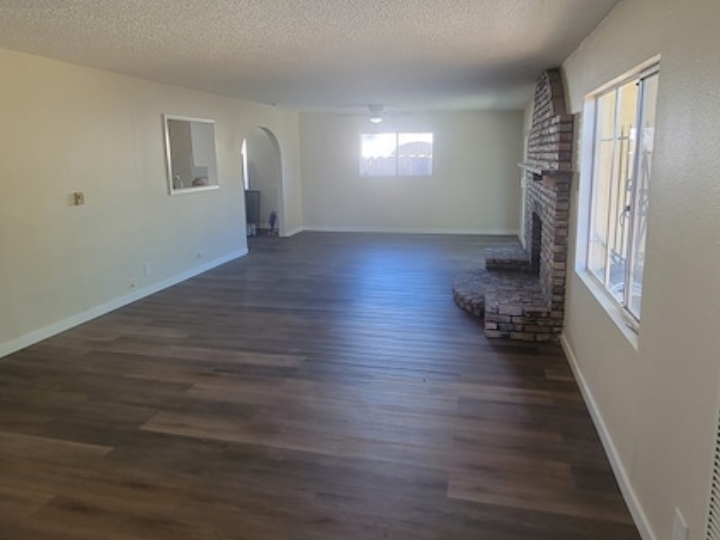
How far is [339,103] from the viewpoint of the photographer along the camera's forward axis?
669 cm

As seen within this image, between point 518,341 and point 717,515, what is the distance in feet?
8.34

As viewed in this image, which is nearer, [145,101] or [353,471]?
[353,471]

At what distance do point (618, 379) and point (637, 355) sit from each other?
0.32 m

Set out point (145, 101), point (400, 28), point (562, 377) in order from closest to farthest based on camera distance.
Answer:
point (400, 28) → point (562, 377) → point (145, 101)

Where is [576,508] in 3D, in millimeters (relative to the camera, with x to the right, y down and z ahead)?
(949, 1021, 2011)

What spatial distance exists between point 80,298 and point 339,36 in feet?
11.3

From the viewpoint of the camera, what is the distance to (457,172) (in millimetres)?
8025

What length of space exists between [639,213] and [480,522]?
164 cm

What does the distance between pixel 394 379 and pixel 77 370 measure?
90.0 inches

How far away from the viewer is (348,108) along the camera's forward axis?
750cm

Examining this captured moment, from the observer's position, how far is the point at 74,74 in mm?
3958

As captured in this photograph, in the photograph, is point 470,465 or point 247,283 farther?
point 247,283

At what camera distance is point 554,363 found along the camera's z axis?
334 centimetres

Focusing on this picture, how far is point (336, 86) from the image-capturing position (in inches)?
193

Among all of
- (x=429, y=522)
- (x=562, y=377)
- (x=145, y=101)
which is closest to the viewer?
(x=429, y=522)

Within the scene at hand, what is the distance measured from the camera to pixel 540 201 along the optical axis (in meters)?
4.44

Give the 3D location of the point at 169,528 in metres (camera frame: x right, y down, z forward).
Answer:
(-0.78, 1.05, 2.06)

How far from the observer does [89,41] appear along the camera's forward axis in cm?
306

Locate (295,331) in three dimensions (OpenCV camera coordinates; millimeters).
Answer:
(-549, 510, 4076)

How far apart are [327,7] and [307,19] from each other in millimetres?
247

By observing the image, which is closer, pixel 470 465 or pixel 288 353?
pixel 470 465

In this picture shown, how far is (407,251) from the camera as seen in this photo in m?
6.96
